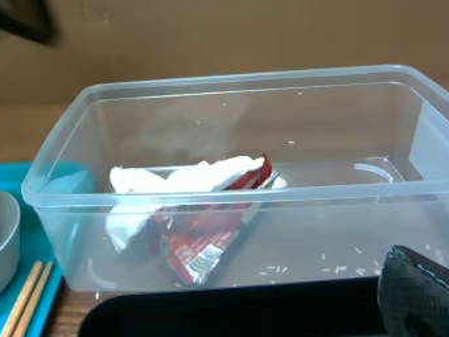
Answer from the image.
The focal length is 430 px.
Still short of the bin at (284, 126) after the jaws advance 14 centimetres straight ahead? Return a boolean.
true

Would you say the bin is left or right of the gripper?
right

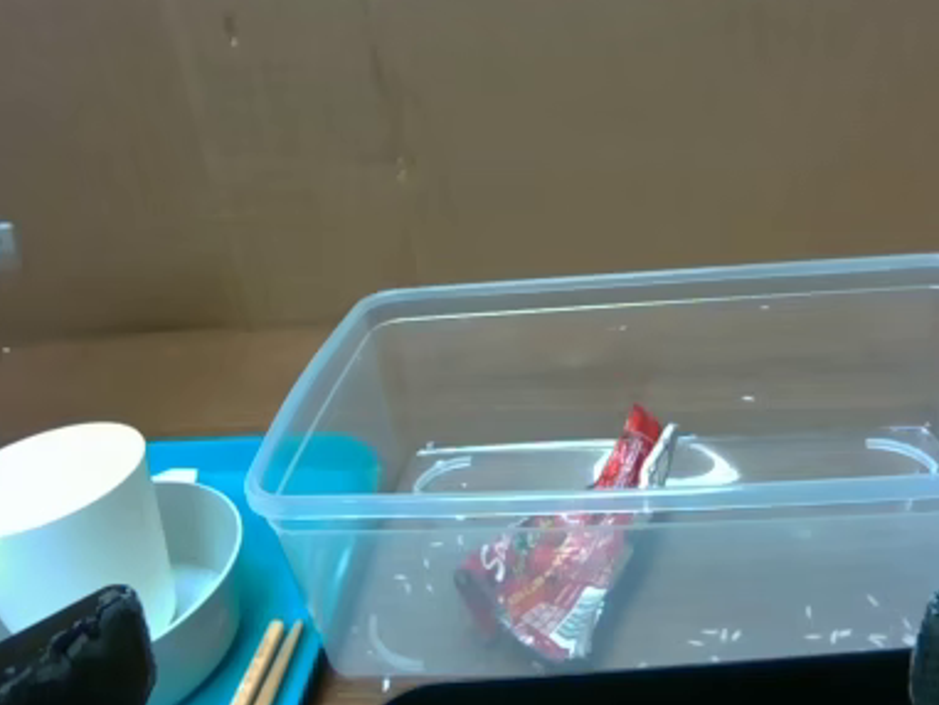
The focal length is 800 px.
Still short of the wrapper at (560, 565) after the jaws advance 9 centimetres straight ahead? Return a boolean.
true

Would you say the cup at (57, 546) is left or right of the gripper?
left

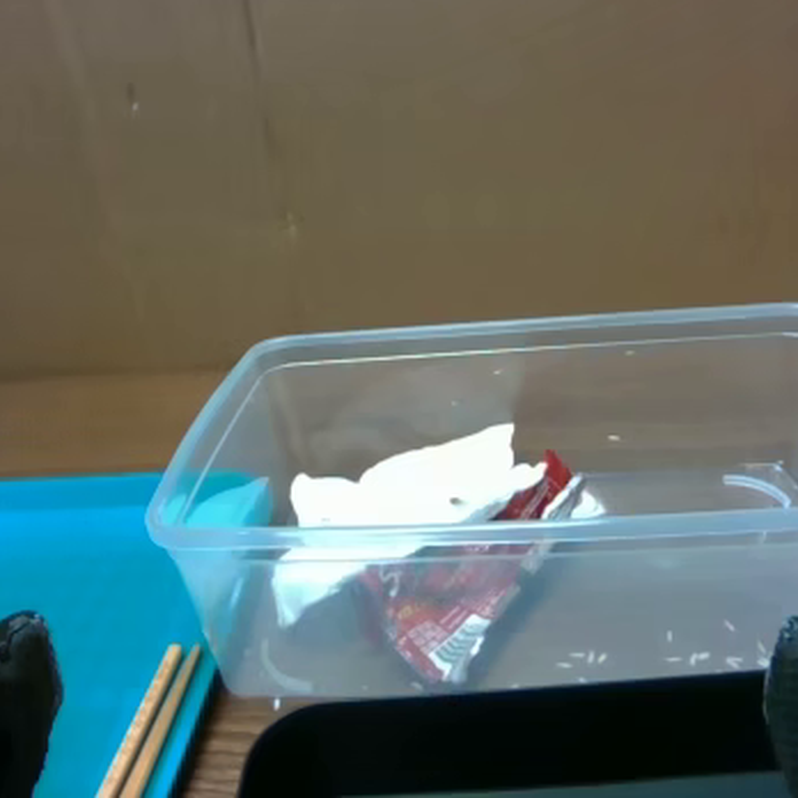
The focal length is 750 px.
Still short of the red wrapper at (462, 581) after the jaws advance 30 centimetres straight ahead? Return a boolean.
false

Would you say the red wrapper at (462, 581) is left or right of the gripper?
right

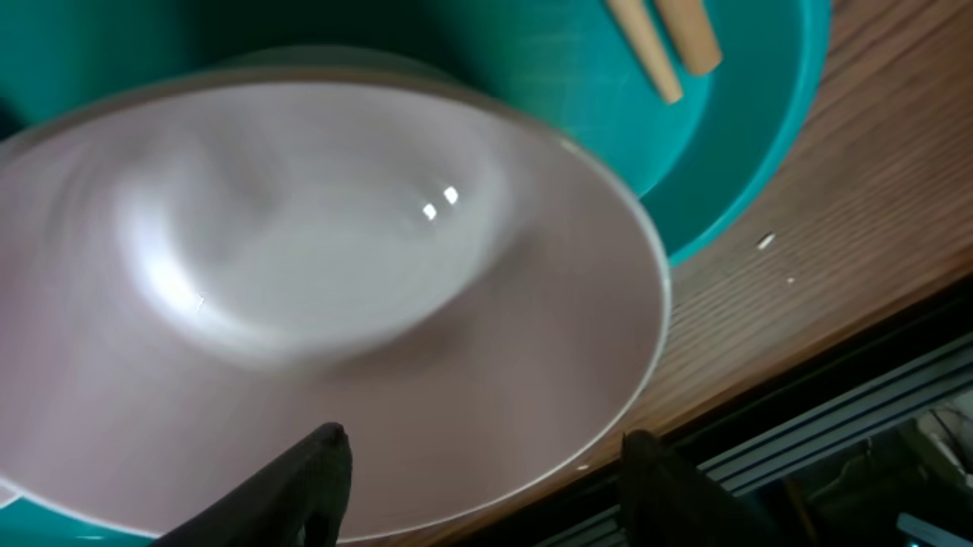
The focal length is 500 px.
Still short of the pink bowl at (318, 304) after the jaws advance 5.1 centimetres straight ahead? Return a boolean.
false

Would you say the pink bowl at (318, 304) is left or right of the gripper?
left

